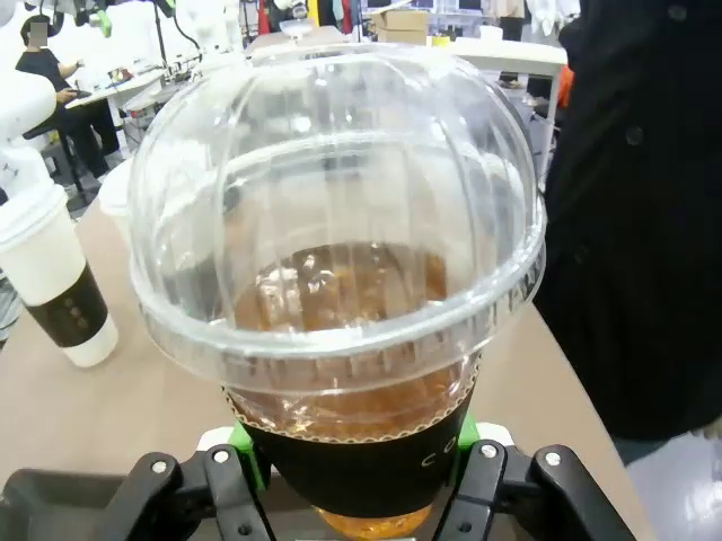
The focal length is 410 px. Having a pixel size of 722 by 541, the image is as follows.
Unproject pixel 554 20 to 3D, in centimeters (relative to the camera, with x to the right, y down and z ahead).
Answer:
(194.2, -264.1, 322.1)

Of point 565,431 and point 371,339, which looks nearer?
point 371,339

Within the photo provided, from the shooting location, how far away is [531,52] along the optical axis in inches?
70.92

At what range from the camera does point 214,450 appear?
10.0cm

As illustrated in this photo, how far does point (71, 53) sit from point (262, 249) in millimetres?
2899

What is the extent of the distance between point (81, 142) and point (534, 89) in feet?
14.217

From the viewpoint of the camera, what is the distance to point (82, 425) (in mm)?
278

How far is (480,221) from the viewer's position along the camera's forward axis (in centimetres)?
7.5

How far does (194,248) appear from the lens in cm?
7.5

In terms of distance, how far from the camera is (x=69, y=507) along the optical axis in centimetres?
21.6

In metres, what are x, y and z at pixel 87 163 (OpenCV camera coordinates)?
(-1.919, -0.823, 2.325)

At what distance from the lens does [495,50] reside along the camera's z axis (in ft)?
5.675

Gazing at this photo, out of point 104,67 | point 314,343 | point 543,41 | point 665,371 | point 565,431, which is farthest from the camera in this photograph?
point 543,41

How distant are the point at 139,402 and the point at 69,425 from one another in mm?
76

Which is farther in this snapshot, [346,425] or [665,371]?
[665,371]

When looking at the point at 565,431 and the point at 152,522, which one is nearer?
the point at 152,522

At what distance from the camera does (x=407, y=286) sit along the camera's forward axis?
76 mm

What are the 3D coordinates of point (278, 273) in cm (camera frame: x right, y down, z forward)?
(-1.6, -0.2, 7.6)

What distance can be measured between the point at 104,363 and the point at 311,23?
9.833ft

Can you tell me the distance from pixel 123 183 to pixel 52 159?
147.93 inches

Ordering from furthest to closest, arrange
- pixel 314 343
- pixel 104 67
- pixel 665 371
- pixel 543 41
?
pixel 543 41 > pixel 104 67 > pixel 665 371 > pixel 314 343

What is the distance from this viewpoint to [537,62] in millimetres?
1770
